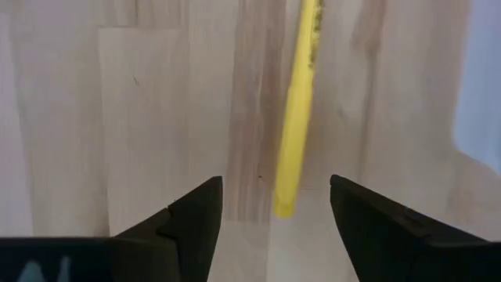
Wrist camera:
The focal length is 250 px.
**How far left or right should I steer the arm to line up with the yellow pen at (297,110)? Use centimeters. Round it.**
1 centimetre to the right.

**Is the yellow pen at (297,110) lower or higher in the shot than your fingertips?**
In the shot, the yellow pen at (297,110) appears higher than the fingertips.

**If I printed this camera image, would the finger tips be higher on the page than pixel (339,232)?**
Yes.

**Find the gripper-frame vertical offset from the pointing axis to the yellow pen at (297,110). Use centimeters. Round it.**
3 centimetres up.

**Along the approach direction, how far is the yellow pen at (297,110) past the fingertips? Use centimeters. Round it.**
2 centimetres.

